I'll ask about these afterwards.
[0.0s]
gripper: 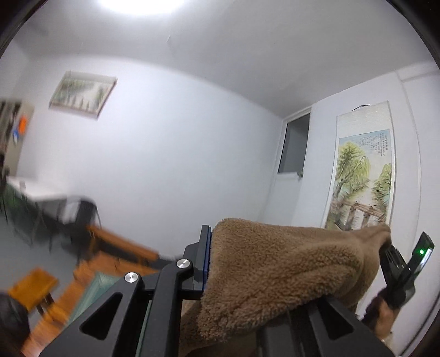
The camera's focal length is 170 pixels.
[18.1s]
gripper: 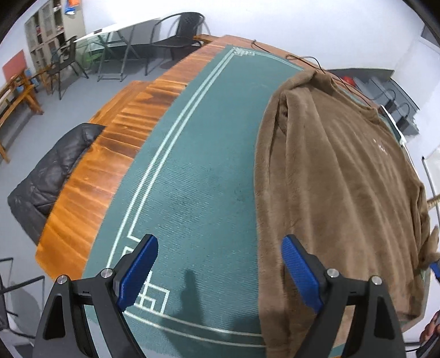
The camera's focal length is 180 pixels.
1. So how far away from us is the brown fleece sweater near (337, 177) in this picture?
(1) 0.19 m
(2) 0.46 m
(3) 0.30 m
1
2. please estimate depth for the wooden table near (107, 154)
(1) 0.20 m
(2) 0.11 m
1
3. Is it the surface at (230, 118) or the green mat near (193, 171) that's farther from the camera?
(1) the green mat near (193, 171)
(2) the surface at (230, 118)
2
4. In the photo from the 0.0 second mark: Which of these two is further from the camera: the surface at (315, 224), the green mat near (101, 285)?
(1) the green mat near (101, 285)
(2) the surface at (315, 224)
2
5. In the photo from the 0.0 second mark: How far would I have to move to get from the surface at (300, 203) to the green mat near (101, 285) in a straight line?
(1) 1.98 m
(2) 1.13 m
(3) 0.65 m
1
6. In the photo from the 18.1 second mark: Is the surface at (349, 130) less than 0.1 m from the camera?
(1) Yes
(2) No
2
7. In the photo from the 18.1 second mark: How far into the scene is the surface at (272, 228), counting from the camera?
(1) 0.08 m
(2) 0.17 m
2
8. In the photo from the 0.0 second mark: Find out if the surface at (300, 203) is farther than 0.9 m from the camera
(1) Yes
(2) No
1
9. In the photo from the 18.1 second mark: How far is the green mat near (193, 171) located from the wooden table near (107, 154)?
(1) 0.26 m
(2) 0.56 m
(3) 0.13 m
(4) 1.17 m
3
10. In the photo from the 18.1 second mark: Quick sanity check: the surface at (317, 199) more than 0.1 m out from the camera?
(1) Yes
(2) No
1
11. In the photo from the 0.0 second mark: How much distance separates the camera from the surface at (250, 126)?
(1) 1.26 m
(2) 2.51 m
2
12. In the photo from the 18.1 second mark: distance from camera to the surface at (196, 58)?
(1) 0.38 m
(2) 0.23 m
1
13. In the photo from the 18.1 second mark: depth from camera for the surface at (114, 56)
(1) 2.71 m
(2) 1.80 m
2
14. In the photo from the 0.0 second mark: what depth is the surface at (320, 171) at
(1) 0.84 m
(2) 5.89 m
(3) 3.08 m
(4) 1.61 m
4
